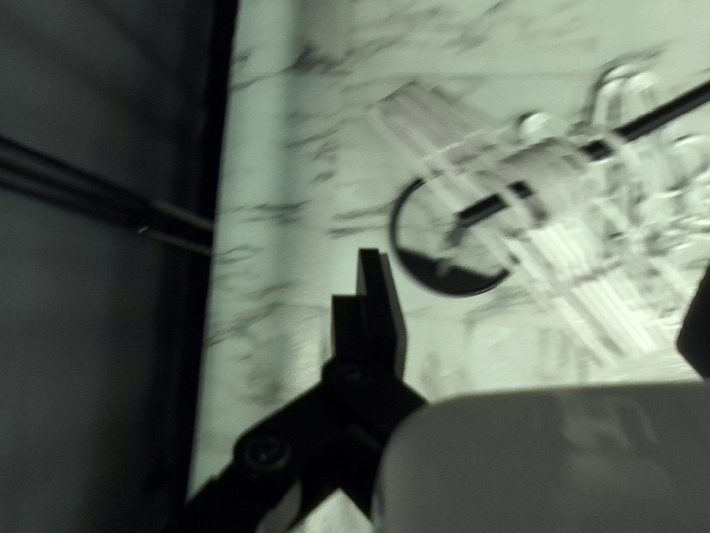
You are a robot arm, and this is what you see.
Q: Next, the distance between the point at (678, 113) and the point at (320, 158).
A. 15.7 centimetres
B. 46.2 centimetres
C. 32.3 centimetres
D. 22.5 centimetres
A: B. 46.2 centimetres
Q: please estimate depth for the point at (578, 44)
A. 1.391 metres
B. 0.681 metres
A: B. 0.681 metres
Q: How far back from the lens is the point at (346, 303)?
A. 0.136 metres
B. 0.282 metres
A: A. 0.136 metres
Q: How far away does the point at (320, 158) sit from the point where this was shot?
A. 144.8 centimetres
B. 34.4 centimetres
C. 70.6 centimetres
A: C. 70.6 centimetres
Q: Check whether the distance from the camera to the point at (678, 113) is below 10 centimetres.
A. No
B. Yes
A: A. No
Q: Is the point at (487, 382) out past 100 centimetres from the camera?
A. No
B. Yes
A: A. No
